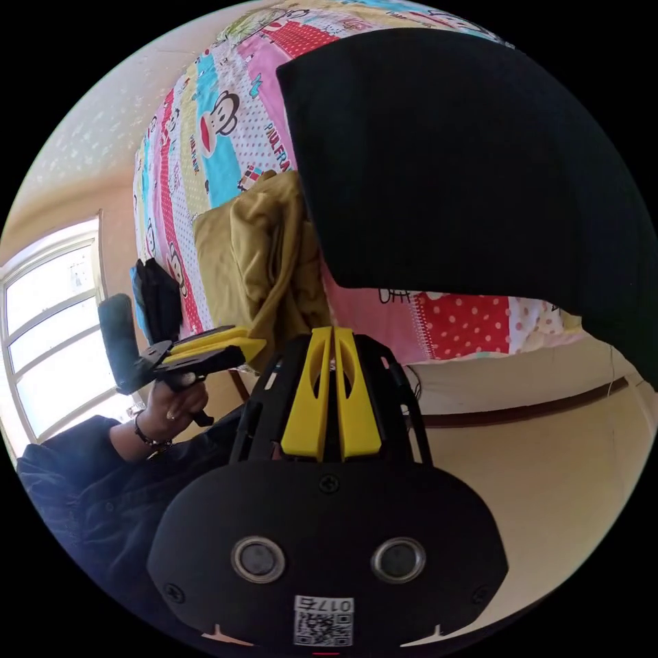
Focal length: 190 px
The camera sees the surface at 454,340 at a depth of 20 cm.
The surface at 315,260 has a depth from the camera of 22 cm.
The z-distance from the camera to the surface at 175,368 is 15 cm.
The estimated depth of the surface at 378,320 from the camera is 23 cm.
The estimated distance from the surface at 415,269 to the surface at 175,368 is 24 cm.
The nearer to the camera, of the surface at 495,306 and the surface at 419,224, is the surface at 419,224.
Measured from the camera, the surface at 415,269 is 13 cm away.
